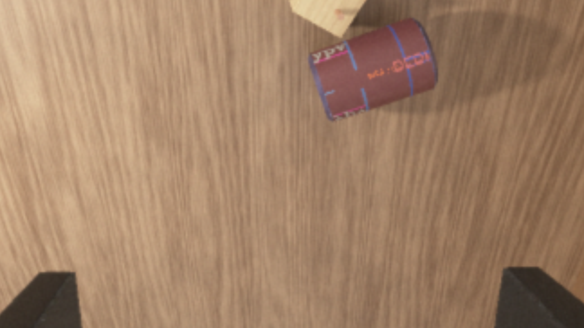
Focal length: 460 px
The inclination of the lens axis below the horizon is 58°.
